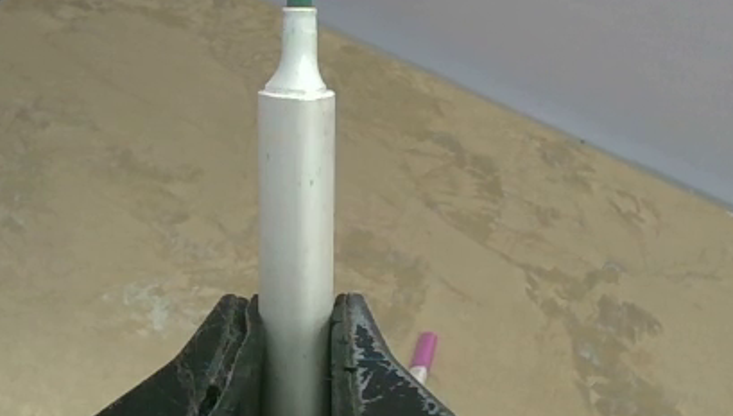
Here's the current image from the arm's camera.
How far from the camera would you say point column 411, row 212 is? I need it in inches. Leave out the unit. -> 24.7
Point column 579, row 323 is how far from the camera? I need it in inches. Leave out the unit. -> 24.4
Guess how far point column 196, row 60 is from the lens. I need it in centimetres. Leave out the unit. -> 63.9
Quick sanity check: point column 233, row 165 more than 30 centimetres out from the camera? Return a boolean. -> true
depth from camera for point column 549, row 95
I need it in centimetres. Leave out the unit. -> 76.6
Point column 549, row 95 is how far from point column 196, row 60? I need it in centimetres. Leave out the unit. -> 34.7
